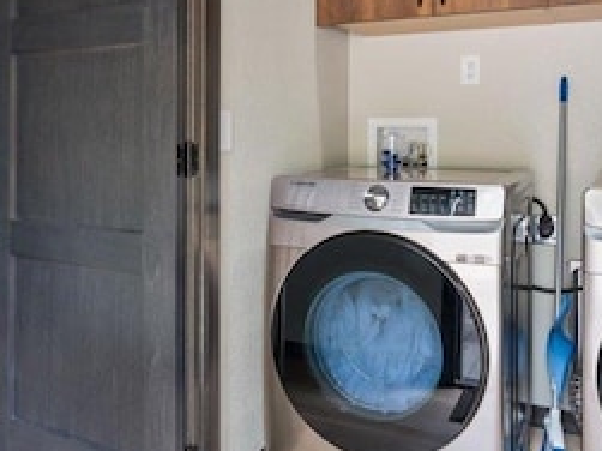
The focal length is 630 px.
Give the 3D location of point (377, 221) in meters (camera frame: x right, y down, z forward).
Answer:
(0.22, -0.02, 1.80)

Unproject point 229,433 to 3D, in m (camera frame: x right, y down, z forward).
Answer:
(-0.21, 0.61, 2.05)

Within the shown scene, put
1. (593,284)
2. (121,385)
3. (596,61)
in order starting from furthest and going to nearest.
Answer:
(596,61) → (121,385) → (593,284)

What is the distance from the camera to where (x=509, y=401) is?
181cm

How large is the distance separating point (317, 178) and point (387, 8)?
719mm

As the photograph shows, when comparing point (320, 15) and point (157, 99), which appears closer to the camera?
point (157, 99)

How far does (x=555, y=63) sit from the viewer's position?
7.41ft

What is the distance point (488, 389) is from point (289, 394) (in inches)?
23.5

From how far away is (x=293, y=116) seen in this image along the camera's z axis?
2.20m

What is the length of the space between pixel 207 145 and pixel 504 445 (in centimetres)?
113

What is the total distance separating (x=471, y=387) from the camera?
175 cm

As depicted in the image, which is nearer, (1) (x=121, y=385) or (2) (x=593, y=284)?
(2) (x=593, y=284)

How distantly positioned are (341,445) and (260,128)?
970 millimetres

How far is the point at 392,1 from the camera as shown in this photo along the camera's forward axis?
7.04ft

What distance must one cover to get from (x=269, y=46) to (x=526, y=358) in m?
1.35

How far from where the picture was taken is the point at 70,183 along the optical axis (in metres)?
1.87

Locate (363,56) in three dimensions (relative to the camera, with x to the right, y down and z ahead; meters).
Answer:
(0.27, -0.72, 2.58)

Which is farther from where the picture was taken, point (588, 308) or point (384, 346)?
point (384, 346)

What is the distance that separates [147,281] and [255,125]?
58 centimetres

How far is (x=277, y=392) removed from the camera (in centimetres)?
202

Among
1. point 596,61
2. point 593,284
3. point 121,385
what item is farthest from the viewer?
point 596,61

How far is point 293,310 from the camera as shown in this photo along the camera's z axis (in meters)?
1.96

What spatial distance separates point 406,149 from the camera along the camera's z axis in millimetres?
2547
